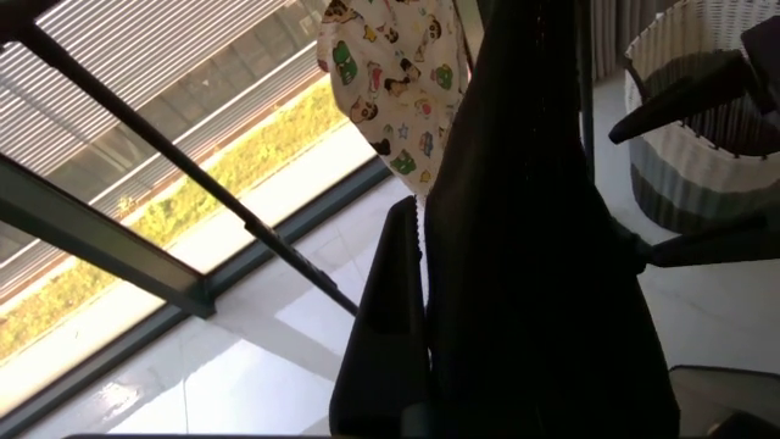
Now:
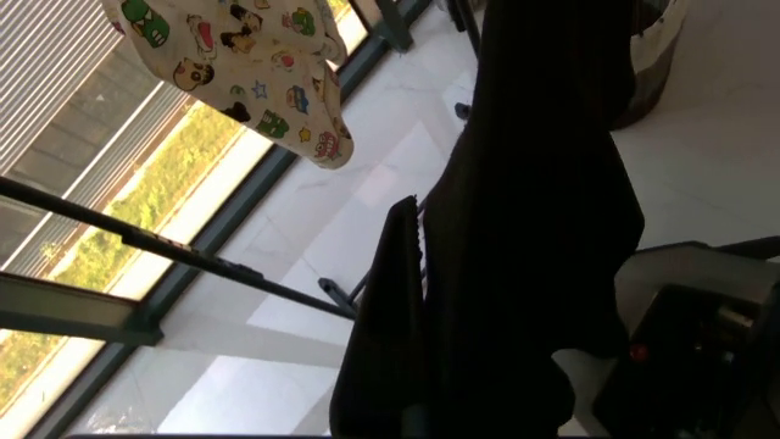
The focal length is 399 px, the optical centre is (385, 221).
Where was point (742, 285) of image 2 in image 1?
out of view
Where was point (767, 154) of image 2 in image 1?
out of view
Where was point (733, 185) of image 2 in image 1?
out of view
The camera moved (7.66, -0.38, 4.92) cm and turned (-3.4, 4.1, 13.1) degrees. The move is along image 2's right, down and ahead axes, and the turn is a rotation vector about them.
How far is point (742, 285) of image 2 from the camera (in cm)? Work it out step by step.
Same point in image 1: out of view, so can't triangulate
Estimated depth ≈ 68.7 cm
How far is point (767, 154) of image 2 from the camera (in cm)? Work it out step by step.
Same point in image 1: out of view, so can't triangulate
Estimated depth ≈ 101.1 cm
